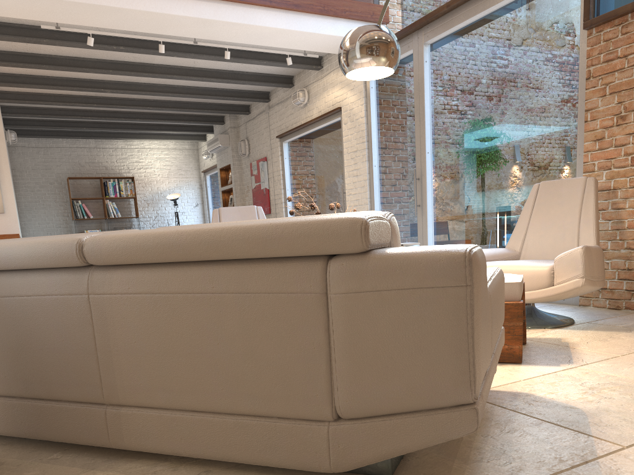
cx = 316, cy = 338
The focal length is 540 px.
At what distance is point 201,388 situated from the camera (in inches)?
62.4

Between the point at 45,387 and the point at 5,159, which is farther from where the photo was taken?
the point at 5,159

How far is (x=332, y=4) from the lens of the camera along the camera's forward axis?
19.3ft

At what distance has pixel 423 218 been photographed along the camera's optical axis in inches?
234

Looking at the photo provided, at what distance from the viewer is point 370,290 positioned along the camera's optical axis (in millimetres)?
1317

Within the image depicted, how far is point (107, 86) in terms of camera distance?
7726 millimetres

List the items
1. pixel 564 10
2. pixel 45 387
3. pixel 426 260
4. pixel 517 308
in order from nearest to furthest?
pixel 426 260 < pixel 45 387 < pixel 517 308 < pixel 564 10

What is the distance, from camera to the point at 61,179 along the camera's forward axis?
11.4 metres

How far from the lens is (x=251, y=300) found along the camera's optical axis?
4.79 ft

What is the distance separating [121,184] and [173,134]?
154 cm

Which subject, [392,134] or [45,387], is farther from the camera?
[392,134]

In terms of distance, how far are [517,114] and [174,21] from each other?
3.43 m

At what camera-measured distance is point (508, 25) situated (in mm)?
4680

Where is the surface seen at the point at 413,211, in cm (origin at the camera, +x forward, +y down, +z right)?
(616, -144, 111)

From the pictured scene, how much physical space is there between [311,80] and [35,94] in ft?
13.7

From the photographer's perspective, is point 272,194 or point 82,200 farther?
point 82,200

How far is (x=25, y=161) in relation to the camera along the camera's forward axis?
36.2ft

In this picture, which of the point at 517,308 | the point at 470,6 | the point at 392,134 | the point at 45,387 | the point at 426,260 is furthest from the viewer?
the point at 392,134

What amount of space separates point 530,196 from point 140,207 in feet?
32.9

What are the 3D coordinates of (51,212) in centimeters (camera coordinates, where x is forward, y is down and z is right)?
(1139, -265, -560)

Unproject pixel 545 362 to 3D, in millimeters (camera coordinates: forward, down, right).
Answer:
(2686, 123, 1138)

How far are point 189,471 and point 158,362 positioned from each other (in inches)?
13.9

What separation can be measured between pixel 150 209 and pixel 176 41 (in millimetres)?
6811
